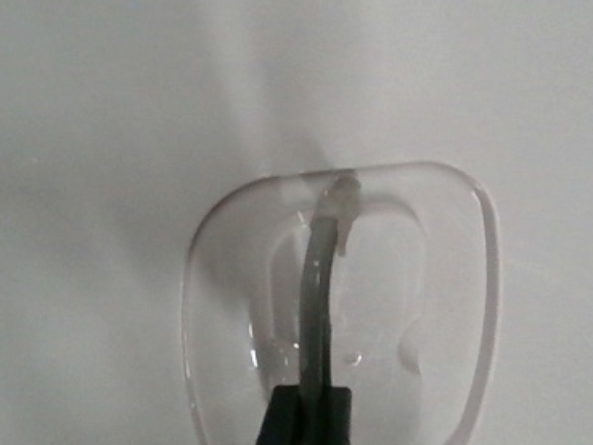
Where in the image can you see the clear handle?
[318,289]

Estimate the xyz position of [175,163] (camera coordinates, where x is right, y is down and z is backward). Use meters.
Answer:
(-0.032, -0.016, -0.172)

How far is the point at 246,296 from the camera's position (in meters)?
0.189

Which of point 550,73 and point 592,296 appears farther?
point 592,296

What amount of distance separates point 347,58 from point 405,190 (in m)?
0.043

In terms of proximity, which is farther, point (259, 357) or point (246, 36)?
point (259, 357)

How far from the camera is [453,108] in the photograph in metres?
0.176

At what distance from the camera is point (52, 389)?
19.2 cm

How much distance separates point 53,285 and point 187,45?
77 mm

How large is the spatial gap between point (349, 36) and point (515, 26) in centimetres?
4.8

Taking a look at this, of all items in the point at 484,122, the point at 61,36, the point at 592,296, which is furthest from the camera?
the point at 592,296

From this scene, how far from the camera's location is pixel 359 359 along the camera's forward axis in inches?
7.81

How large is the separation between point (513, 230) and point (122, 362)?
0.127 metres

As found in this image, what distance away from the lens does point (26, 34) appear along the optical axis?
162mm

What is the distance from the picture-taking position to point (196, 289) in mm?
188

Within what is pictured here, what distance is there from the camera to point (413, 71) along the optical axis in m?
0.170

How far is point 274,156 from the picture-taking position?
6.89 inches

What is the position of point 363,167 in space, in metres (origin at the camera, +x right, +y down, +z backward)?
(0.020, -0.016, -0.179)
